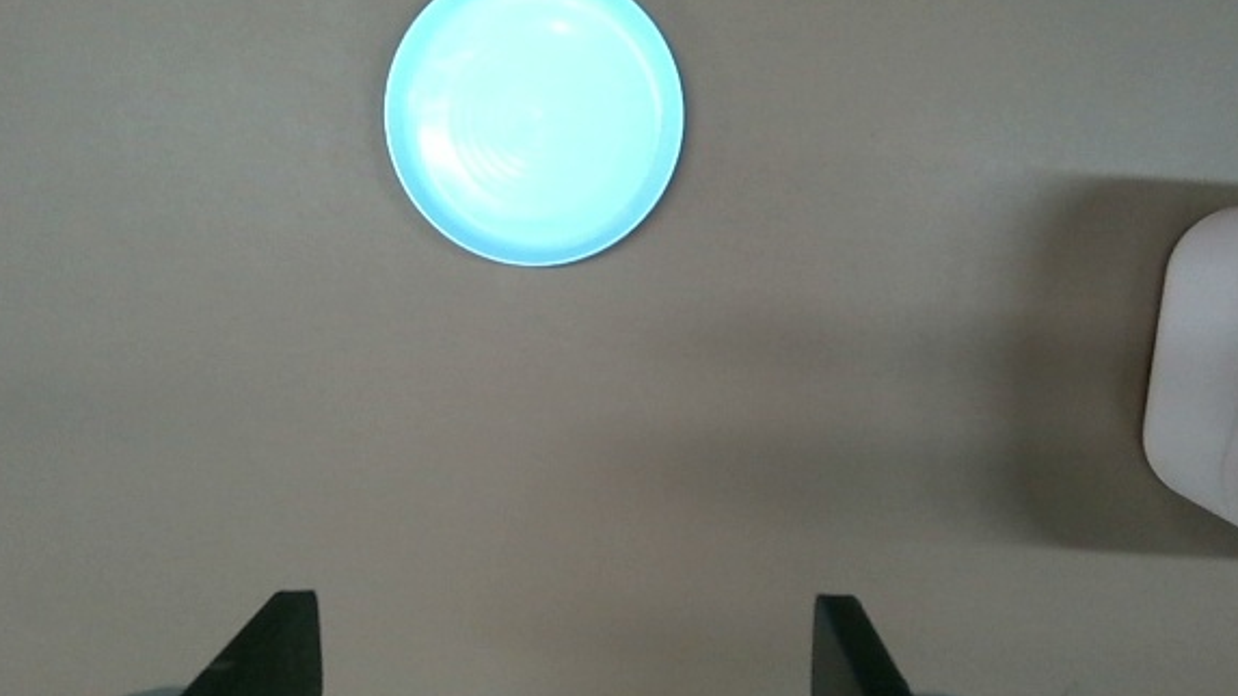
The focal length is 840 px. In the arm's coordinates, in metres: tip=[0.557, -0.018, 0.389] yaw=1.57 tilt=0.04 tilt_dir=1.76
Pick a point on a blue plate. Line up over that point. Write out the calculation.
Blue plate: at (532, 87)
Spot straight below the gripper: (582, 371)
Gap right in the image ≈ -0.028 m
Gap up in the image ≈ 0.183 m
Image right, in the arm's axes = (cos(yaw), sin(yaw)) = (cos(1.57), sin(1.57)) = (0.001, 1.000)
Image up, in the arm's axes = (-sin(yaw), cos(yaw)) = (-1.000, 0.001)
Move = gap right · image right + gap up · image up = -0.028 · (0.001, 1.000) + 0.183 · (-1.000, 0.001) = (-0.183, -0.028) m
New position = tip + move = (0.557, -0.018) + (-0.183, -0.028) = (0.374, -0.046) m
Distance to move = √((-0.183)² + (-0.028)²) = 0.185 m
Lined up before the move (within 0.02 m)? 0.185 ≥ 0.02, so no
